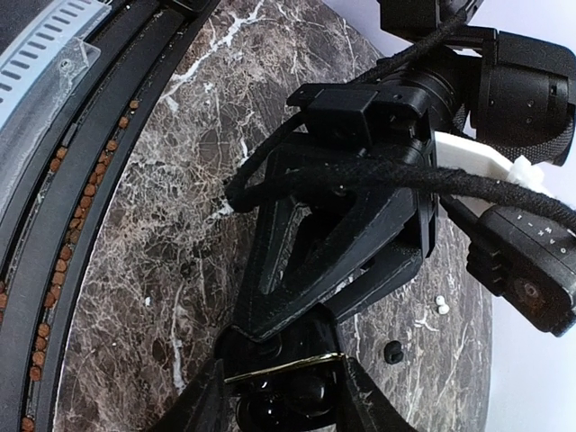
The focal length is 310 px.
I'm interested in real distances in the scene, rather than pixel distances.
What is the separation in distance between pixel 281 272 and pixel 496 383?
0.675 meters

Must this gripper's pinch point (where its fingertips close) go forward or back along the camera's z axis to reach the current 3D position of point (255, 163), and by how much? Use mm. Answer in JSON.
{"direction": "forward", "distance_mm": 37}

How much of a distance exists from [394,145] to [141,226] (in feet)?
0.499

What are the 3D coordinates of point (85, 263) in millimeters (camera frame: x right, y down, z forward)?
(-113, 27, 154)

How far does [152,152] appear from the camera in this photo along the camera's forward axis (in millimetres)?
198

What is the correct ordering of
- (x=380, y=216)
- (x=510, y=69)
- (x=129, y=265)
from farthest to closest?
(x=129, y=265) > (x=510, y=69) > (x=380, y=216)

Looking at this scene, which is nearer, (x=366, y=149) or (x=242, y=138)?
(x=366, y=149)

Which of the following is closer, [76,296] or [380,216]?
[380,216]

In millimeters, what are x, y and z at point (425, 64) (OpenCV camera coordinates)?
(85, -89, 151)

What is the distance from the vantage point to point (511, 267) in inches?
3.47

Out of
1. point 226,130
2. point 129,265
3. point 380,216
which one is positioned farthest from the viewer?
point 226,130

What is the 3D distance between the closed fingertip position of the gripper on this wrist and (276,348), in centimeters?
0.9

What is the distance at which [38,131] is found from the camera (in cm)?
14.7

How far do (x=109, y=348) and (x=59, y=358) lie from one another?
3.1 centimetres

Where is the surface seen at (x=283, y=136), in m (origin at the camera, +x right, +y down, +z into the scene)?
(0.002, -0.036, 0.137)

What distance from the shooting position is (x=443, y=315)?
38.3cm

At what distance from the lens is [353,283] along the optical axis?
131mm

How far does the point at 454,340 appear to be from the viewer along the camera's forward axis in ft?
1.280

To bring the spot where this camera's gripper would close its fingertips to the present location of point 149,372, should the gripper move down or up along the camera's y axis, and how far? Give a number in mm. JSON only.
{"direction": "down", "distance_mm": 41}

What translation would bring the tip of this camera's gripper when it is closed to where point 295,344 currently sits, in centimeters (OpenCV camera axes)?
(0.5, -0.8, 0.7)

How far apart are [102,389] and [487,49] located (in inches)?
11.34

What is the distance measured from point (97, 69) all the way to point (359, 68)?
370mm

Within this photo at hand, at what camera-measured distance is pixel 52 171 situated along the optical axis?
0.155 metres

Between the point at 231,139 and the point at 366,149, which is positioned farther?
the point at 231,139

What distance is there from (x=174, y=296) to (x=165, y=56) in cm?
19.6

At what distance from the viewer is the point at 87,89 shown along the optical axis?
176 mm

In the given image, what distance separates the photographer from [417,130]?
108mm
